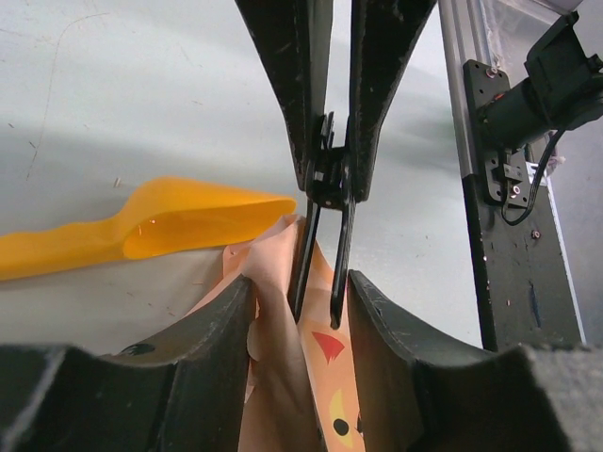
Q1. Distance of the yellow scoop at (188,220) from the lens?
[A] 86.1cm
[B] 160.9cm
[C] 24.6cm
[D] 46.0cm
A1. C

Q2. What's the length of the vector from the yellow scoop at (188,220) to the spot at (29,266)?
[A] 14.8cm
[B] 9.5cm
A2. B

Q3. Distance of the spot at (18,273) from the lens?
[A] 38.1cm
[B] 66.5cm
[C] 12.5cm
[D] 21.9cm
A3. D

Q4. the spot at (156,21) vs the spot at (187,285), which is further away
[A] the spot at (187,285)
[B] the spot at (156,21)
A4. B

